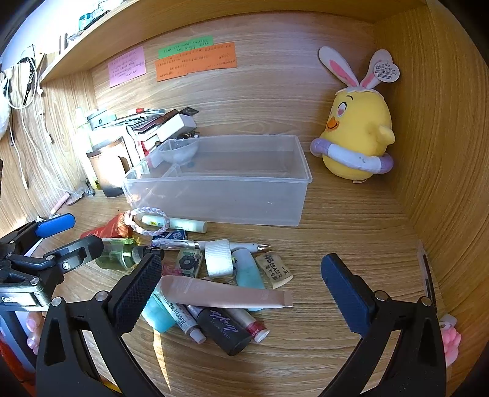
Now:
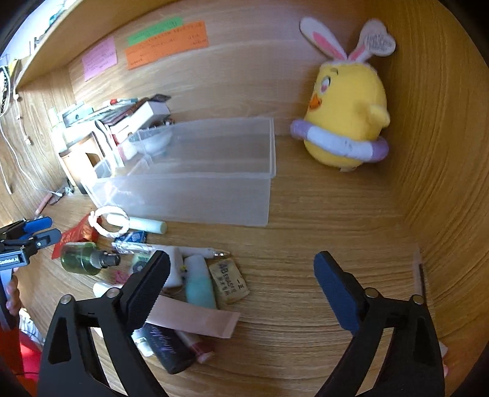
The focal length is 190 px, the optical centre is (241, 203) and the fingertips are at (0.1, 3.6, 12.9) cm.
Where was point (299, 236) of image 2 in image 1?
[326, 234]
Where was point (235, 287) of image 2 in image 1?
[281, 273]
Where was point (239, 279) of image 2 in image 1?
[284, 266]
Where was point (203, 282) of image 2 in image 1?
[252, 271]
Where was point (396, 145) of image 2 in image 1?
[399, 159]
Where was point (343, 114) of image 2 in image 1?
[356, 134]
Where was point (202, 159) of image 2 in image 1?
[230, 170]
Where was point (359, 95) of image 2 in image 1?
[370, 118]
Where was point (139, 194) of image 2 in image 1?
[175, 197]
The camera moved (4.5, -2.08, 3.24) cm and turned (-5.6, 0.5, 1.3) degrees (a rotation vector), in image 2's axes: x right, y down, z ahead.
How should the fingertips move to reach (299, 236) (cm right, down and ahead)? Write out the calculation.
In image 1: (326, 234)
Lens distortion: too large to triangulate
Estimated depth ≈ 19.6 cm
Right of the camera ≈ 6.4 cm
Down from the camera ≈ 3.6 cm
Offset = (right, down, depth) - fingertips = (6.4, 3.6, 19.6) - (0.1, 3.6, 12.9) = (6.3, 0.0, 6.7) cm
Between the fingers? no
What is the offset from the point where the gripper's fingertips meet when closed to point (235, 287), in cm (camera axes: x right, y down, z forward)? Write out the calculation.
In image 1: (281, 273)
Lens distortion: too large to triangulate
Estimated depth ≈ 15.2 cm
Right of the camera ≈ -0.5 cm
Down from the camera ≈ 7.3 cm
Offset = (right, down, depth) - fingertips = (-0.5, 7.3, 15.2) - (0.1, 3.6, 12.9) = (-0.6, 3.7, 2.3) cm
Between the fingers? no
